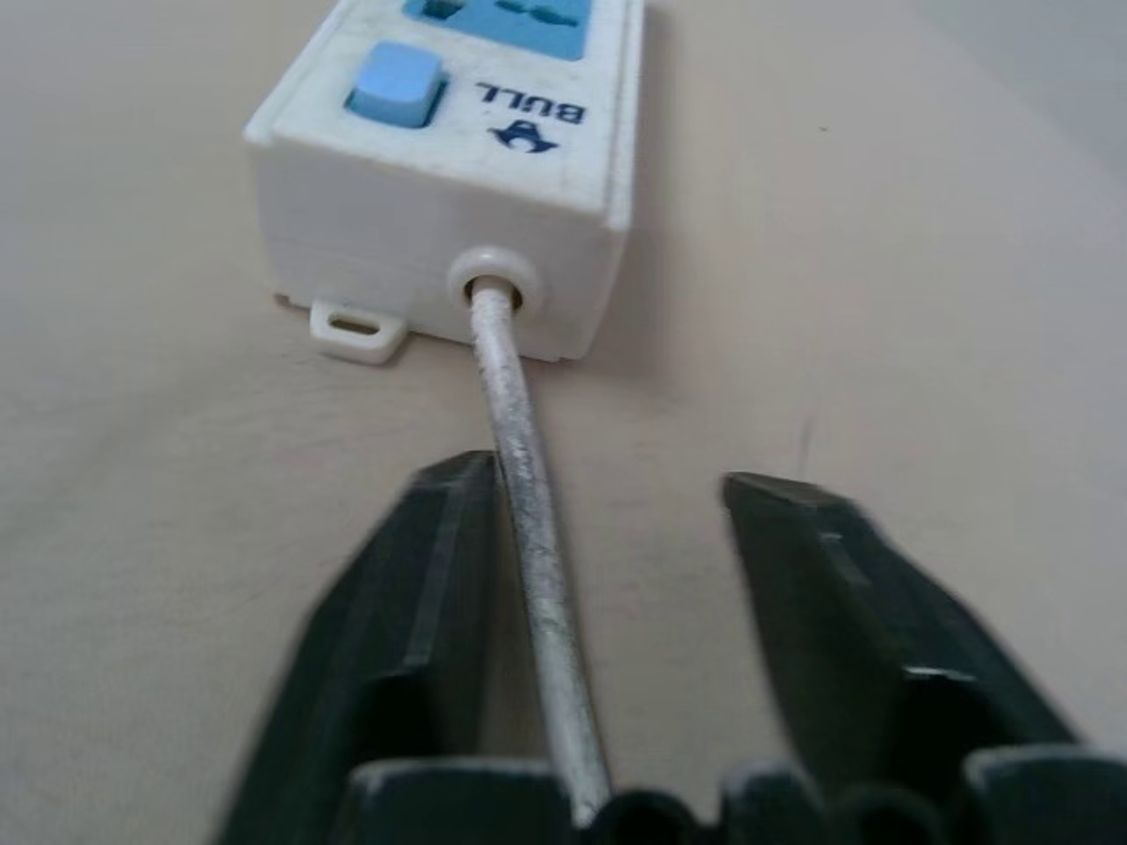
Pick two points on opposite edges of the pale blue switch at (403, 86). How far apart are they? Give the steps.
Real span ~ 1.2 cm
Opposite edges: (360, 72), (435, 97)
Span in the image = sqrt((435 - 360)**2 + (97 - 72)**2) = 79 px
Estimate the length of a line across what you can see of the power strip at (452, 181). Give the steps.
Real span ~ 6.0 cm
Opposite edges: (256, 181), (631, 181)
Span in the image = 631 - 256 = 375 px
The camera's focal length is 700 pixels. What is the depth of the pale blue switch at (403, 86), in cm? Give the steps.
Distance = focal length * real span / span in the image = 700 * 1.2 / 79 = 10.6 cm
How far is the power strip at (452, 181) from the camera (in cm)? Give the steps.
Distance = focal length * real span / span in the image = 700 * 6.0 / 375 = 11.2 cm
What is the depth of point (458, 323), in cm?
12.0
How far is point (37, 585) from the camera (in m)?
0.09
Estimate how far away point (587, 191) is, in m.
0.11
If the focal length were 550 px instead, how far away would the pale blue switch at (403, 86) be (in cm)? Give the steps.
Distance = focal length * real span / span in the image = 550 * 1.2 / 79 = 8.4 cm
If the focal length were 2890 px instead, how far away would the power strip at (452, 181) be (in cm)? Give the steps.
Distance = focal length * real span / span in the image = 2890 * 6.0 / 375 = 46.2 cm
